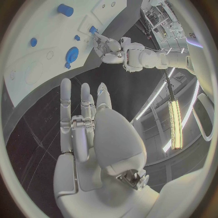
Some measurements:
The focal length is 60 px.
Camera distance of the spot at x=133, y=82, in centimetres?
110.8 centimetres
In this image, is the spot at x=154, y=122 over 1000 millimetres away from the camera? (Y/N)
Y
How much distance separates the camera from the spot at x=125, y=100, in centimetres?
126.0 centimetres
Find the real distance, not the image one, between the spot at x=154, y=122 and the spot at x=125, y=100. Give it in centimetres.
219.2 centimetres
